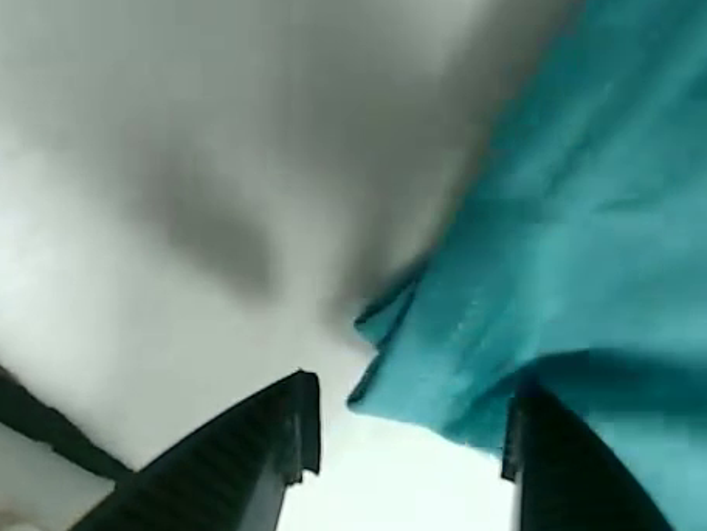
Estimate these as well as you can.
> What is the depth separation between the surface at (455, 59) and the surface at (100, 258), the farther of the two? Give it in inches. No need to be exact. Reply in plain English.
The extra depth of the surface at (100, 258) over the surface at (455, 59) is 1in.
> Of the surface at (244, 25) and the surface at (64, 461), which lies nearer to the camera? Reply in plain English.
Of the surface at (244, 25) and the surface at (64, 461), nearest the camera position is the surface at (244, 25).
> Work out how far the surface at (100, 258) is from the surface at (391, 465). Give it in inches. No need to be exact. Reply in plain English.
Between the surface at (100, 258) and the surface at (391, 465), the distance is 3in.
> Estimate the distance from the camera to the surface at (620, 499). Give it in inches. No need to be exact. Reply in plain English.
The surface at (620, 499) appears at a camera distance of 4in.
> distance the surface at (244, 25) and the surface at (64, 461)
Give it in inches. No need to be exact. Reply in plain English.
The real-world distance between the surface at (244, 25) and the surface at (64, 461) is approximately 4in.
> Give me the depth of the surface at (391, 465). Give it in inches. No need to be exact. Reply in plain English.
Seen from the camera, the surface at (391, 465) lies at a depth of 6in.
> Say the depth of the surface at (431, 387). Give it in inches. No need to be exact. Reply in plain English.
Seen from the camera, the surface at (431, 387) lies at a depth of 5in.
